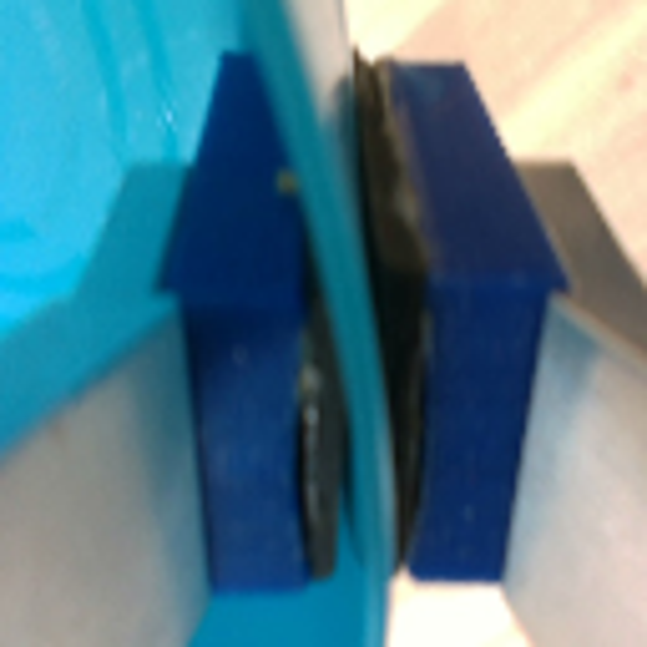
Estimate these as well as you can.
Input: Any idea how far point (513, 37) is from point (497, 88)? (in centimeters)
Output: approx. 1.6 cm
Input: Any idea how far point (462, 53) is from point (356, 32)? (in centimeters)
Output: approx. 4.5 cm
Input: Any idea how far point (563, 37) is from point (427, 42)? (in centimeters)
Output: approx. 5.8 cm
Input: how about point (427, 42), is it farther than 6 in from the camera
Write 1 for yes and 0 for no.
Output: 1
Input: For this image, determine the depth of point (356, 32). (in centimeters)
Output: approx. 25.2 cm
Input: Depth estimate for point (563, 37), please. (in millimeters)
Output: approx. 262 mm
